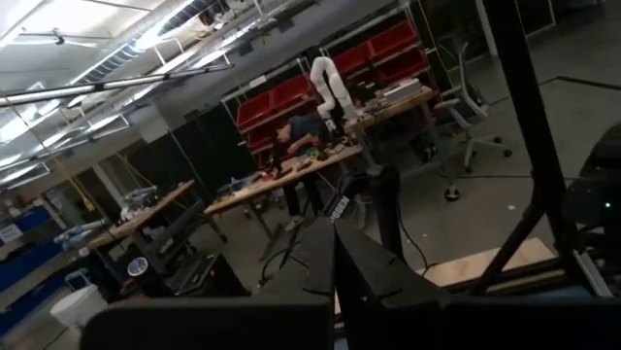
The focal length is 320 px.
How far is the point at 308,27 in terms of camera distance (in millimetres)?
4878

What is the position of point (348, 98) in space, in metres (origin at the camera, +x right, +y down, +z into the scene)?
(0.295, -0.639, 2.541)

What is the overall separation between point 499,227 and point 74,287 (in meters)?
4.112

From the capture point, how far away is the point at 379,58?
3678mm

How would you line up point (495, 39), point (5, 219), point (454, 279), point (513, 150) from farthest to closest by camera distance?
point (5, 219), point (513, 150), point (454, 279), point (495, 39)

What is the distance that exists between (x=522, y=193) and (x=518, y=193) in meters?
0.028

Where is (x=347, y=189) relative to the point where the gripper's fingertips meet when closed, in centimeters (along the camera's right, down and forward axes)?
(7.0, 0.6, 59.9)

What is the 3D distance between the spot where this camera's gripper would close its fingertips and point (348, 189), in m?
0.604

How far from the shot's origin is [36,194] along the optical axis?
185.40 inches

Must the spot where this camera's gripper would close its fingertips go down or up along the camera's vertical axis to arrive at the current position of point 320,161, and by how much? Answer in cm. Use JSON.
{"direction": "up", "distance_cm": 16.5}

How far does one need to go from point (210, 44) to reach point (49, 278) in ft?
13.313

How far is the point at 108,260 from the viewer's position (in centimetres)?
326.6

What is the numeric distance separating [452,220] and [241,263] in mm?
2245

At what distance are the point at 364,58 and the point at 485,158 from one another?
1.751 metres

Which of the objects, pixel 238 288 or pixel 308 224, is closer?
pixel 238 288

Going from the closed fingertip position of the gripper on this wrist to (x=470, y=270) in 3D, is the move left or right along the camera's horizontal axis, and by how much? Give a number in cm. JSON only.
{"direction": "right", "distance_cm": 42.0}

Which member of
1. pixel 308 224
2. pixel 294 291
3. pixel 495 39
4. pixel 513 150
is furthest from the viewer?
pixel 308 224

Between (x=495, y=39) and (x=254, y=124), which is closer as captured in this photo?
(x=495, y=39)

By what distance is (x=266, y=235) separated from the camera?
3723 mm

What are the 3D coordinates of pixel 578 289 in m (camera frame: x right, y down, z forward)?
(0.568, 0.238, 0.662)

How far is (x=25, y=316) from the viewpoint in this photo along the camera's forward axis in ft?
13.567

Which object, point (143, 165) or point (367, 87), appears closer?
point (367, 87)

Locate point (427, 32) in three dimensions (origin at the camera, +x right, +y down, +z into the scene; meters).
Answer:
(1.382, -1.742, 3.745)

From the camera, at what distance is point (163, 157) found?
15.524 feet

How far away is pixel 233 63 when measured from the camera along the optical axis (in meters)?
5.166

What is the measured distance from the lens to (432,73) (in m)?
3.730

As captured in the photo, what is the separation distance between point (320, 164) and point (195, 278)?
4.586 ft
